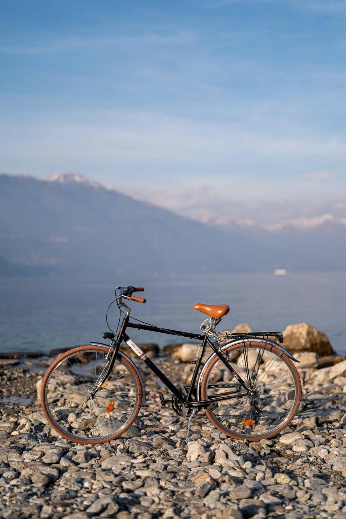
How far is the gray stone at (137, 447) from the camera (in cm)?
550.8
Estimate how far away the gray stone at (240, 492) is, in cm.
418.8
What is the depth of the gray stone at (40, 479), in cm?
453.1
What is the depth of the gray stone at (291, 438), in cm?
584.4
